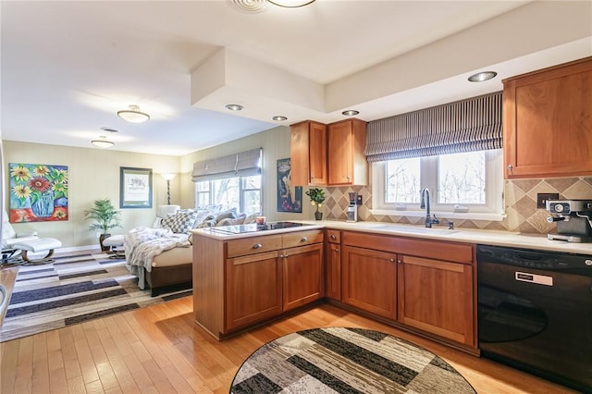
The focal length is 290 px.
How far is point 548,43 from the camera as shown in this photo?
68.2 inches

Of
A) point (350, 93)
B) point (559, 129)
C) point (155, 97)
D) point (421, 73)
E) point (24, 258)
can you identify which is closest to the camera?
point (559, 129)

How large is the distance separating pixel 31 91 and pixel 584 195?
5.31 meters

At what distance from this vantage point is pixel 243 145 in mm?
5352

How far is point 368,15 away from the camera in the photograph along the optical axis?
1.91 m

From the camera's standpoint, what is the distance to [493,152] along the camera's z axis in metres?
2.57

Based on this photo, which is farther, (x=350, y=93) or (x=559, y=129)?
(x=350, y=93)

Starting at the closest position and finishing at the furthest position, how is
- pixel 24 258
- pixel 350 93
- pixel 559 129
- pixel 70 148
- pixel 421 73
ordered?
pixel 559 129, pixel 421 73, pixel 350 93, pixel 24 258, pixel 70 148

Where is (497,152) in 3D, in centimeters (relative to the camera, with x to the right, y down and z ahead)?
(179, -40, 254)

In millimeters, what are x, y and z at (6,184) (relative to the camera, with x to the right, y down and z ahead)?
(-5762, -249, 5688)

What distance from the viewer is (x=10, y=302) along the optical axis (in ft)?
10.8

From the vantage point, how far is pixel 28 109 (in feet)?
12.5

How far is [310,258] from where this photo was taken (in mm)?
3037

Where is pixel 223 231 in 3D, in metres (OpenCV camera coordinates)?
(-0.67, 0.32, 2.65)

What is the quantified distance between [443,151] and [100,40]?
312cm

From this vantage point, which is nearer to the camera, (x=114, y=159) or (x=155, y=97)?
(x=155, y=97)

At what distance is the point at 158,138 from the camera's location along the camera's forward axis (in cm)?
566

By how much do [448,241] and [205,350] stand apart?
6.90ft

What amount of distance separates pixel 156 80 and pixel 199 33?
1068 millimetres

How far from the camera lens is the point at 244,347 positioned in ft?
7.63

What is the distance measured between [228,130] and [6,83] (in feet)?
8.97

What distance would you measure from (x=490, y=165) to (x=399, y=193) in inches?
37.2

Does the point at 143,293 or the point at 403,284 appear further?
the point at 143,293
